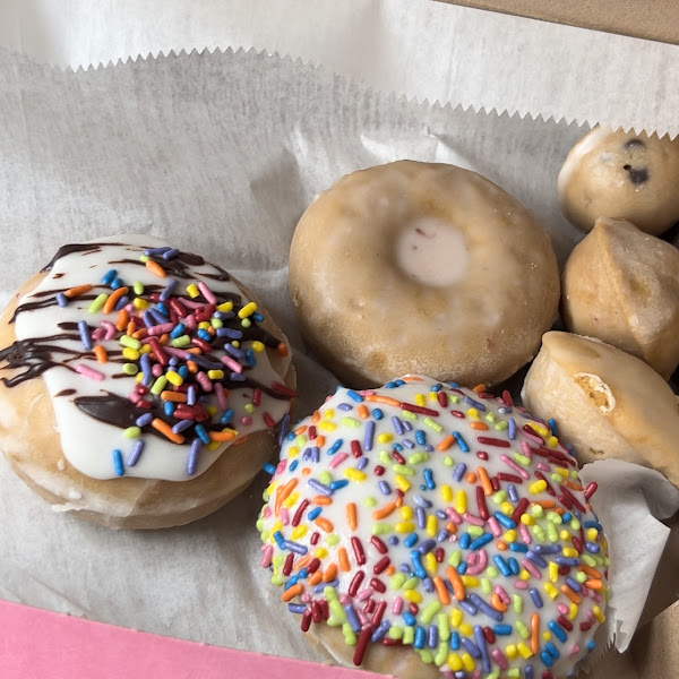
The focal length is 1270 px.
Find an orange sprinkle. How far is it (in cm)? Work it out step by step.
Location: (534, 633)
Opposite edges: (535, 613), (535, 654)
Size in pixels = 654 - 613 = 41 px
Real size ≈ 1.0 cm
Distance = focal length × real size / size in pixels = 1270 × 1.0 / 41 = 31.0 cm
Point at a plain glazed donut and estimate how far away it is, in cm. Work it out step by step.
Location: (422, 276)
Opposite edges: (291, 258), (558, 294)
Size in pixels = √((558 - 291)² + (294 - 258)²) = 269 px
Real size ≈ 8.1 cm
Distance = focal length × real size / size in pixels = 1270 × 8.1 / 269 = 38.2 cm
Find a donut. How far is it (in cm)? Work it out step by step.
Location: (435, 535)
Opposite edges: (268, 467), (604, 607)
Size in pixels = √((604 - 268)² + (607 - 467)²) = 364 px
Real size ≈ 9.4 cm
Distance = focal length × real size / size in pixels = 1270 × 9.4 / 364 = 32.8 cm
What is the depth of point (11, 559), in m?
0.353
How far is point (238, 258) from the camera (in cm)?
41.7
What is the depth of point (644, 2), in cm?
33.0
